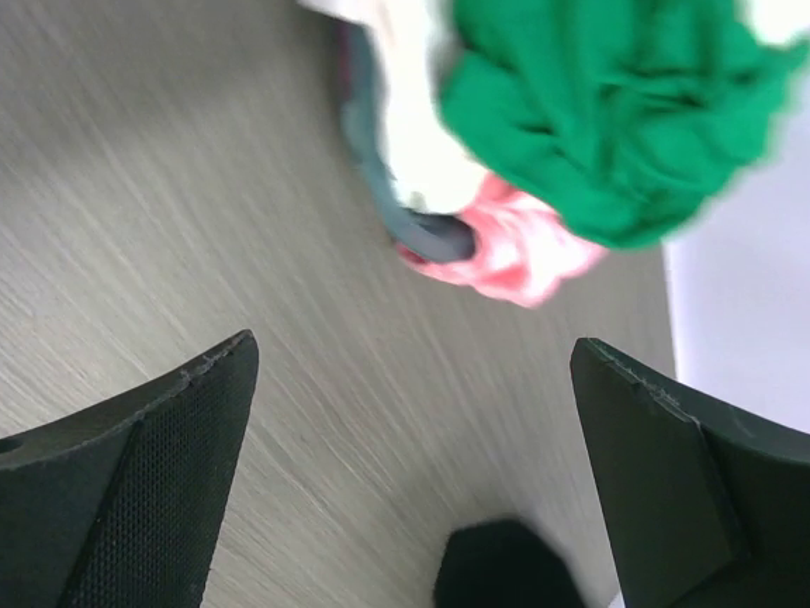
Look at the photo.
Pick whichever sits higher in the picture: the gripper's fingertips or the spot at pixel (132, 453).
the gripper's fingertips

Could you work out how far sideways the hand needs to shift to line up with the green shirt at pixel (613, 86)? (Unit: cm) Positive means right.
11.8

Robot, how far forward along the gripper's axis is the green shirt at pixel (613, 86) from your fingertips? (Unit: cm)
22.3

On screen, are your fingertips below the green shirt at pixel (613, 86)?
yes

